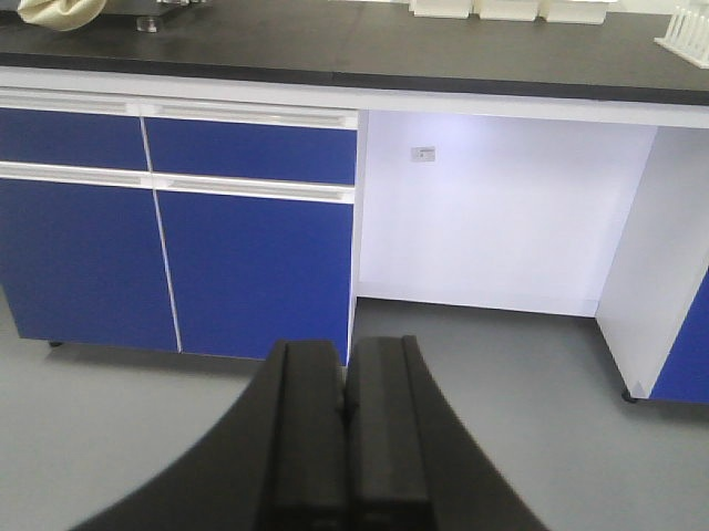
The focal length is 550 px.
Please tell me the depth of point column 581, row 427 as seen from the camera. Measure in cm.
116.7 cm

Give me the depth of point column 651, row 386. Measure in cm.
113.5 cm

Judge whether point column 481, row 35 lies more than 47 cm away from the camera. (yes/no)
yes

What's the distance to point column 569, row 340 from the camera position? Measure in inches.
55.3 in

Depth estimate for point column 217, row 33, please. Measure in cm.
108.7 cm

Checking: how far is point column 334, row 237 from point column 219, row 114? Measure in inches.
12.1 in

